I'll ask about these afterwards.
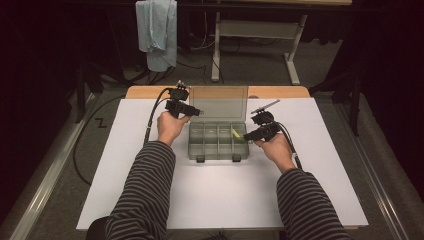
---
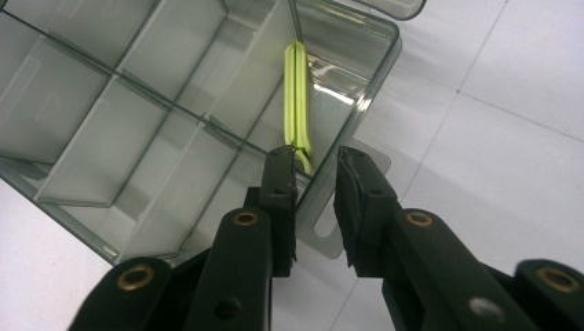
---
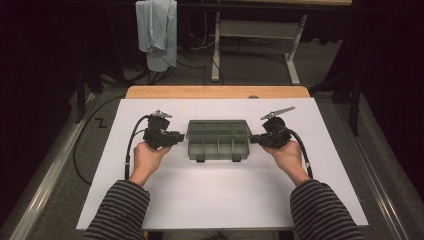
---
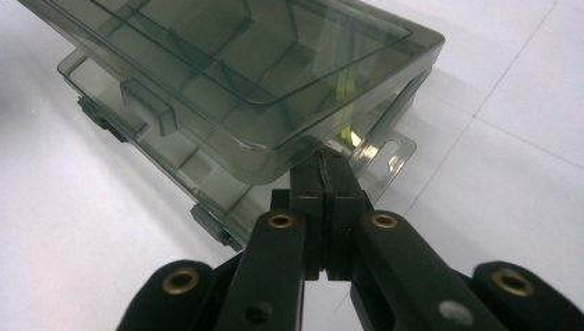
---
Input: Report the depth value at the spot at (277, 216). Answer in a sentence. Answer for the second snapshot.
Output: It's roughly 7.7 cm from the lens.
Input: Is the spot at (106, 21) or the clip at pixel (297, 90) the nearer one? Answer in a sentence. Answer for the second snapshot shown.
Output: The clip at pixel (297, 90) is closer.
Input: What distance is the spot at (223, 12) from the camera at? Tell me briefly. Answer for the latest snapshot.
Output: 20.8 cm or so.
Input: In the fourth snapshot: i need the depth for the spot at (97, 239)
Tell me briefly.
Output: Roughly 19.2 cm.
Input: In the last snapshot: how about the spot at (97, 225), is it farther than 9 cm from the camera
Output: Yes.
